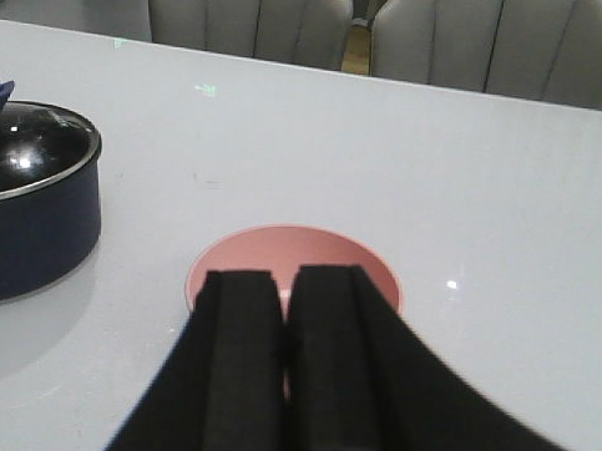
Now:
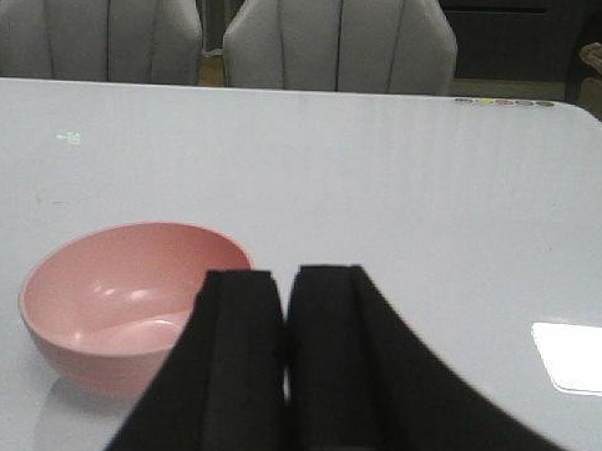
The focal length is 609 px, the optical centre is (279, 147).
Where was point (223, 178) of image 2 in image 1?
[366, 178]
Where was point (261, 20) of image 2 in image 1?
[415, 5]
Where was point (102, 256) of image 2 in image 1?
[255, 253]
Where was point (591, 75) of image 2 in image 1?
out of view
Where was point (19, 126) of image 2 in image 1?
[178, 97]
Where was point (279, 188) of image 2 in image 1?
[422, 197]
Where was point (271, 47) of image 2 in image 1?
[421, 34]
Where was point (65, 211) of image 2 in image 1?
[217, 191]
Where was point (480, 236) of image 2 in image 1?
out of view
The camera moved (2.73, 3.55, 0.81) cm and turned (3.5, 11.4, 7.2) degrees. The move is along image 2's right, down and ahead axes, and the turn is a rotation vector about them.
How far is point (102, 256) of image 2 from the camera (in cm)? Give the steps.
In image 1: (255, 253)
Lens distortion: small
With the camera's turn undone = (255, 253) rotated by (-3.5, -11.4, -7.2) degrees = (147, 305)
Disparity in y = 305 − 256 = 49 px
Pixels from centre = 305 − 147 = 158 px
Depth = (focal length × move down − pixels from centre × move ahead) / disparity = (609 × 3.55 − 158 × 0.81) / 49 = (2161.95 − 127.98) / 49 = 2033.97 / 49 = 41.5 cm
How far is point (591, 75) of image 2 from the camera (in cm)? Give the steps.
In image 1: out of view, so can't triangulate
Depth by eye ≈ 141.7 cm
